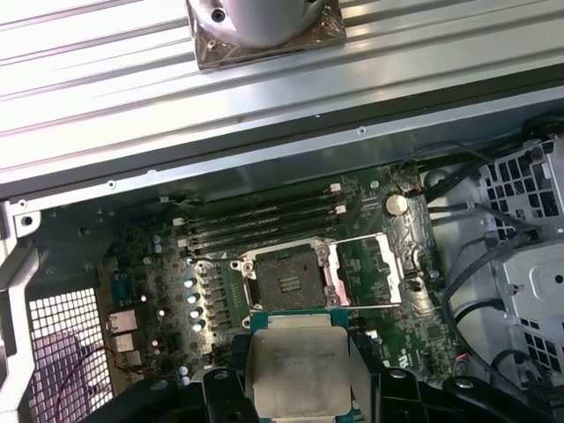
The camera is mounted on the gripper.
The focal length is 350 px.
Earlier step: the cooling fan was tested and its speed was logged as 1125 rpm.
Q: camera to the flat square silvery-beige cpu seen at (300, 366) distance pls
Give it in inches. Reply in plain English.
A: About 6.0 in from the camera.
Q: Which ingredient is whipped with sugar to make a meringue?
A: Egg whites
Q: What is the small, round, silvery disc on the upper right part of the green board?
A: A coin cell battery
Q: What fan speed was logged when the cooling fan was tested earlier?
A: The fan speed was logged as 1125 rpm.
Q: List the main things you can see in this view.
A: Motherboard, CPU, socket, memory slots, cables, metal case, black gripper
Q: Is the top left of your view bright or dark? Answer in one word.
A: Bright
